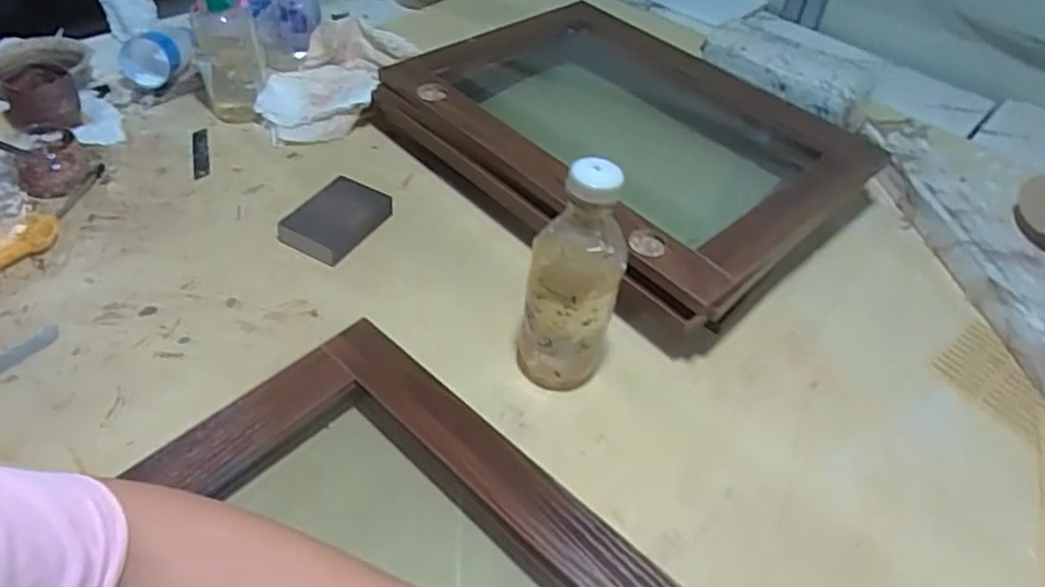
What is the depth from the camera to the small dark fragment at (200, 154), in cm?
80.2
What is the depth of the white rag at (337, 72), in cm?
88.3
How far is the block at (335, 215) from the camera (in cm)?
71.3
